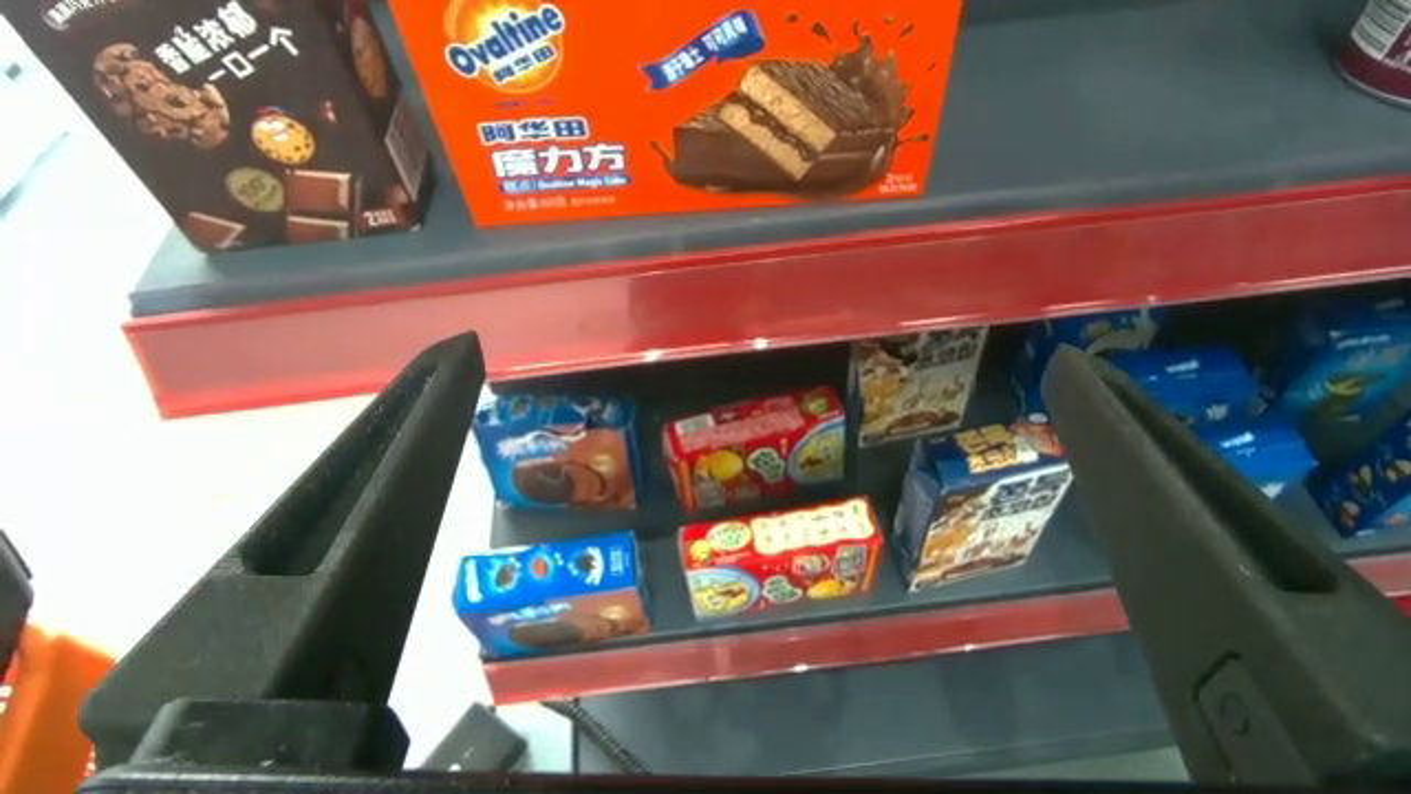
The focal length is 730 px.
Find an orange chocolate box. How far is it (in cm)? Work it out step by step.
Pixel: (686, 100)
Endpoints: (433, 112), (940, 112)
Span in pixels = 940 - 433 = 507 px
Real span ≈ 18.1 cm
Depth = focal length × real span / span in pixels = 730 × 18.1 / 507 = 26.1 cm
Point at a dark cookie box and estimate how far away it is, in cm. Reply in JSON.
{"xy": [232, 111], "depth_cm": 24.9}
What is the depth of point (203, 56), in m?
0.234
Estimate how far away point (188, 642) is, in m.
0.070
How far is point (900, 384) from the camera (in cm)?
65.6
